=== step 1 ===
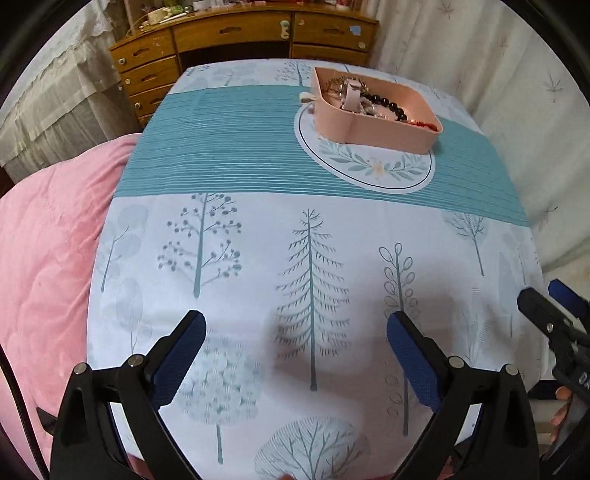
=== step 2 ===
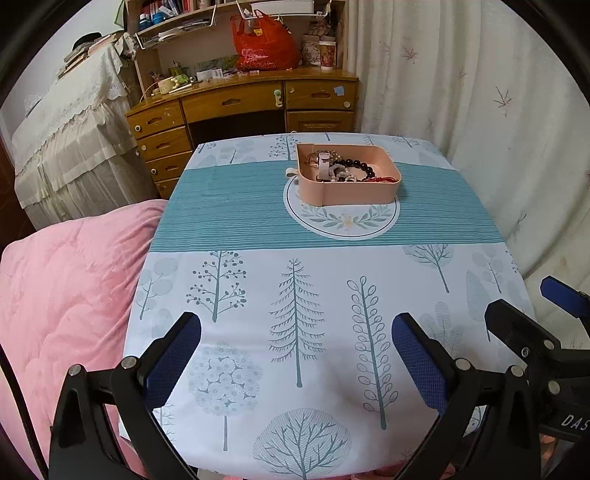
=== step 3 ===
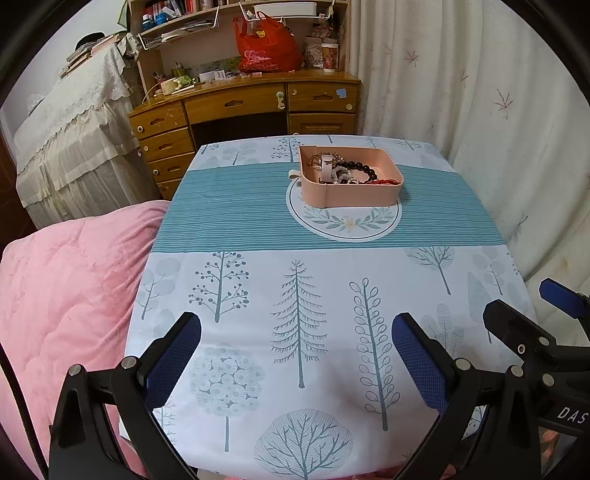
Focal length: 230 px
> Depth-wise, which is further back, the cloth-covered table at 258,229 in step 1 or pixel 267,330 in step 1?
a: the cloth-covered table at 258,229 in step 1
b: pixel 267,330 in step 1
a
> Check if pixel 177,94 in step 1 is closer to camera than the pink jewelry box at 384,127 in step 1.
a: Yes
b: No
b
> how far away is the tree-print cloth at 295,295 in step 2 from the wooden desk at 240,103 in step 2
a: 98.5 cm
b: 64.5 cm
a
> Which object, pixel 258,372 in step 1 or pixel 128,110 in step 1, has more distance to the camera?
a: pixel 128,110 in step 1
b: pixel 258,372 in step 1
a
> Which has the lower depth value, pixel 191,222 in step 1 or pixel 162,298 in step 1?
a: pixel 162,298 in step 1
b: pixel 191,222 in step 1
a
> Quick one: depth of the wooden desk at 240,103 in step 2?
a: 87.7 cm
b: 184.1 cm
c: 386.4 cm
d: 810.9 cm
a
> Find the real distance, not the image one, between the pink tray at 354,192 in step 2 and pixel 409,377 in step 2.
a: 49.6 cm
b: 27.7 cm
b
